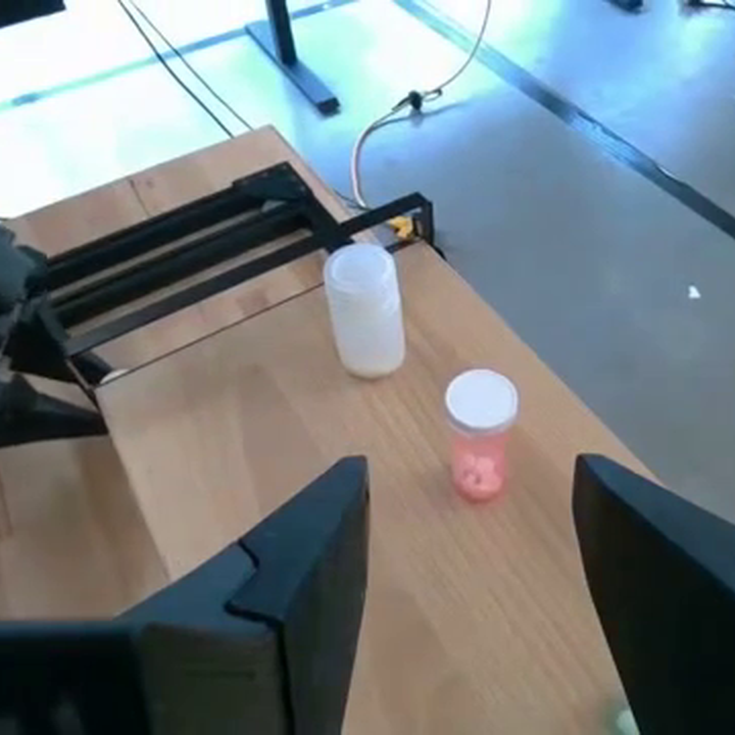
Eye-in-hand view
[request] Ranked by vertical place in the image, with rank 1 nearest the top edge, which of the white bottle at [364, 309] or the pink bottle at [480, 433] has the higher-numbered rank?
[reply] the pink bottle
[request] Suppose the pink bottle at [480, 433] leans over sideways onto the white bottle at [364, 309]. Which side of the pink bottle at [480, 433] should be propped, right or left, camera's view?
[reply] left
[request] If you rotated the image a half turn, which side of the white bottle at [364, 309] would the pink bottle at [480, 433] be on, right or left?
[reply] left
